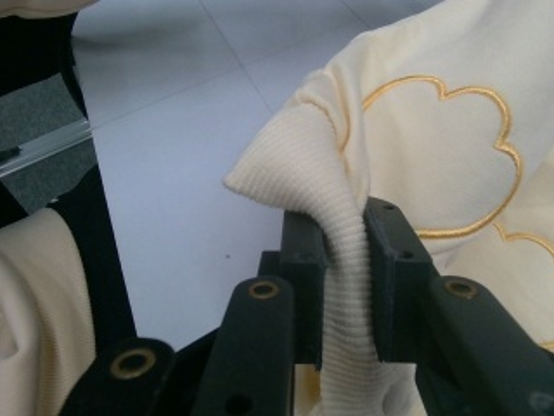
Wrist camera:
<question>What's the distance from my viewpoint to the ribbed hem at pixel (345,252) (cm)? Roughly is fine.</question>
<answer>about 9 cm</answer>
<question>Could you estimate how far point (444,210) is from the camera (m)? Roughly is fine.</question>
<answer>about 0.15 m</answer>
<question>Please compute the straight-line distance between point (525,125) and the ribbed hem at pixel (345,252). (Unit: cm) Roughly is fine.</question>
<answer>about 12 cm</answer>
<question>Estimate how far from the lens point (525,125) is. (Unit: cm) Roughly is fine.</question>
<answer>about 15 cm</answer>
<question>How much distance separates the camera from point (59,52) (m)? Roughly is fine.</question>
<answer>about 0.31 m</answer>
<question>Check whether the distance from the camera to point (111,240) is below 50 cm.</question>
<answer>yes</answer>
